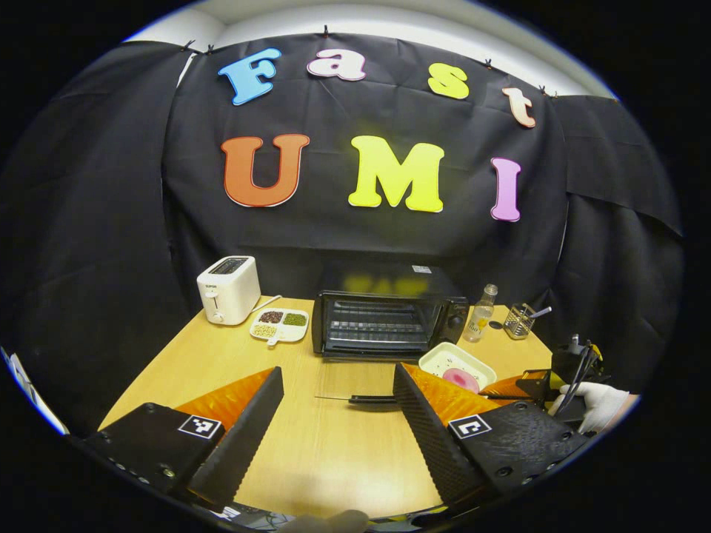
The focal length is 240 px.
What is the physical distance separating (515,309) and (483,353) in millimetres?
209

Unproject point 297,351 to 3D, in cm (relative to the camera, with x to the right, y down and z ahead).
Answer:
(-13.5, 22.6, 51.0)

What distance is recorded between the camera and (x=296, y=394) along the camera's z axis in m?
0.386

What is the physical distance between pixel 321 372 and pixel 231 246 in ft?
1.891

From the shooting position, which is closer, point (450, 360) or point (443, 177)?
point (450, 360)

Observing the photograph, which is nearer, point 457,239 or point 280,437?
point 280,437

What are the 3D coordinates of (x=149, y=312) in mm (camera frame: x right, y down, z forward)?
(-721, 182, 583)

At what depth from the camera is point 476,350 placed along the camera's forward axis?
0.534 metres

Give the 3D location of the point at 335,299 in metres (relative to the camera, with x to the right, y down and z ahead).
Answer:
(-0.038, 0.071, 0.445)

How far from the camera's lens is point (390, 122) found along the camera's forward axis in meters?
0.689

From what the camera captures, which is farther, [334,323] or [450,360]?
[334,323]

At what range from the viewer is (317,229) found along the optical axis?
782 mm

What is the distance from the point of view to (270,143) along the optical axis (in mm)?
676

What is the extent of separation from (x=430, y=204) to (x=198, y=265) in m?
0.888

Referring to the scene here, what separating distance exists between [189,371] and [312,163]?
772mm

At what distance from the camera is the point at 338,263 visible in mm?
616

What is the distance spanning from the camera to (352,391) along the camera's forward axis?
0.407 metres

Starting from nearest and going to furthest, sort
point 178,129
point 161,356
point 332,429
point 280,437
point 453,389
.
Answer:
point 453,389 < point 280,437 < point 332,429 < point 161,356 < point 178,129

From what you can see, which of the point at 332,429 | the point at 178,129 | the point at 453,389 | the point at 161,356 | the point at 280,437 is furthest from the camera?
the point at 178,129

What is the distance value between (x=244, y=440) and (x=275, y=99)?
980mm

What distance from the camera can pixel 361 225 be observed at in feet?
2.613

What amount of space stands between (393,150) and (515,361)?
83.3 centimetres

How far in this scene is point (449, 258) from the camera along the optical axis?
0.837m
